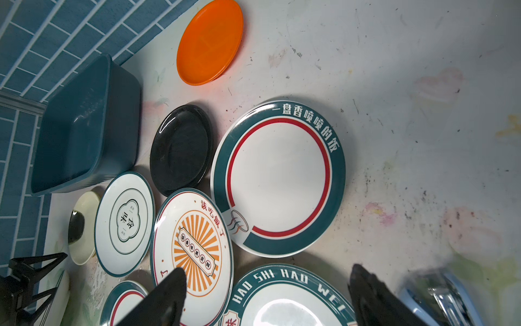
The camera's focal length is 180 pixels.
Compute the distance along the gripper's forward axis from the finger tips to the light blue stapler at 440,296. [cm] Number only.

2.4

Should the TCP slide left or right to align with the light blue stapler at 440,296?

right

